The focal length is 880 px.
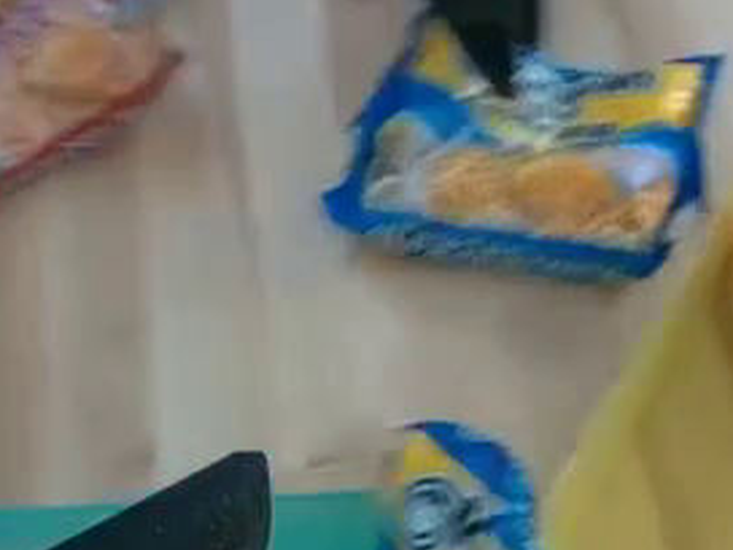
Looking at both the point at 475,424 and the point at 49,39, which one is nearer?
the point at 475,424

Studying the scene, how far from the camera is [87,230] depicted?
40.0 cm

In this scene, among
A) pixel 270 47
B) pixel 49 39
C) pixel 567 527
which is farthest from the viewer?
pixel 270 47

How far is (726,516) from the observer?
11.46 inches

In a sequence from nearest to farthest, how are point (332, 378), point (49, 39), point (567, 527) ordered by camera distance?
point (567, 527) < point (332, 378) < point (49, 39)

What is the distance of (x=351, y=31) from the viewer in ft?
1.444

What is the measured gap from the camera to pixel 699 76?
320 millimetres

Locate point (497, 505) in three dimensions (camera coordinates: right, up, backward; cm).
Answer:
(3.2, -5.6, -20.8)

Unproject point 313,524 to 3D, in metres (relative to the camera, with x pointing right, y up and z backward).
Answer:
(-0.018, -0.090, -0.313)

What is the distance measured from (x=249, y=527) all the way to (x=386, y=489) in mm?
145

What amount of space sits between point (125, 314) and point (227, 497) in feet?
0.963

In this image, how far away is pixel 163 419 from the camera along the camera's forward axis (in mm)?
346

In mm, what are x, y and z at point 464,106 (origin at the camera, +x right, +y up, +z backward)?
(40, 66, -349)

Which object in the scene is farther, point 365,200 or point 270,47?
point 270,47

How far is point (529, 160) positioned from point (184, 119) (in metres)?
0.177

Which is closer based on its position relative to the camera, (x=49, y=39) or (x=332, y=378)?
(x=332, y=378)

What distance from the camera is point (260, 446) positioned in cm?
33.4

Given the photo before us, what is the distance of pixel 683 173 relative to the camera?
30.9 centimetres

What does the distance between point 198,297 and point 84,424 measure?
0.217 ft

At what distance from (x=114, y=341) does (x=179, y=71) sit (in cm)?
14.4

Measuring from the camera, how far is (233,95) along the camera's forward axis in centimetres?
42.9

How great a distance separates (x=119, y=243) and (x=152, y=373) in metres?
0.066

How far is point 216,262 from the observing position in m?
0.381
